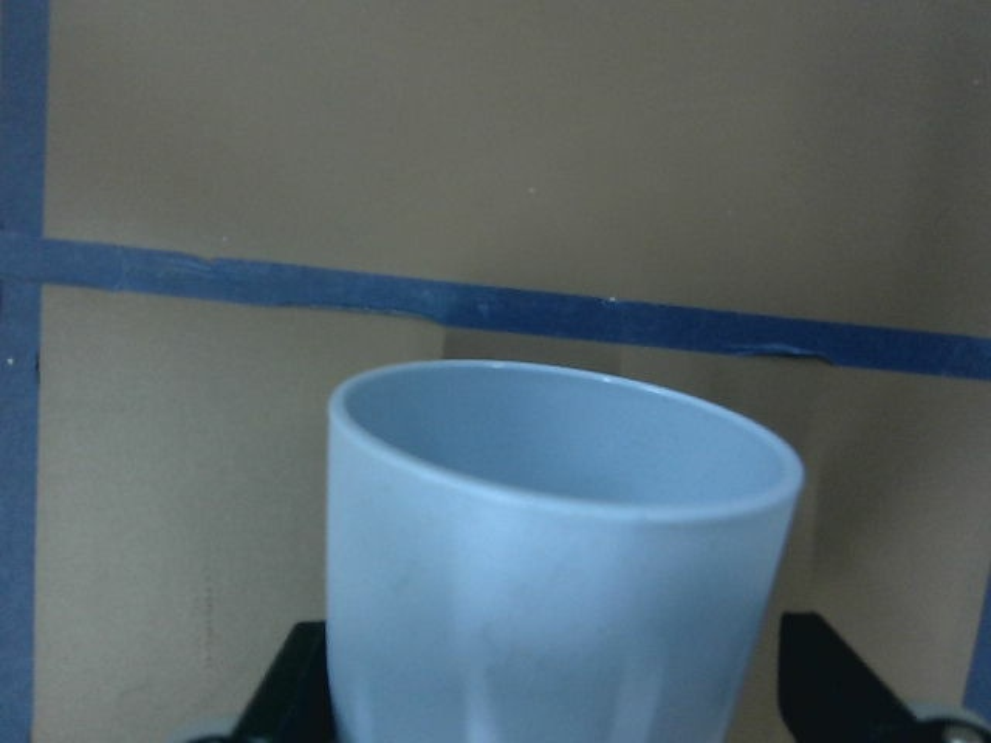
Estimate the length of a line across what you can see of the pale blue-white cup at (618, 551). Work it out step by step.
Real size ≈ 8.2 cm
Edge pixels: (329, 551), (781, 551)
Size in the image = 781 - 329 = 452 px
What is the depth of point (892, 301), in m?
0.16
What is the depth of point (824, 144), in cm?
15.8
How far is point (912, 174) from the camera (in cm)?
16.0
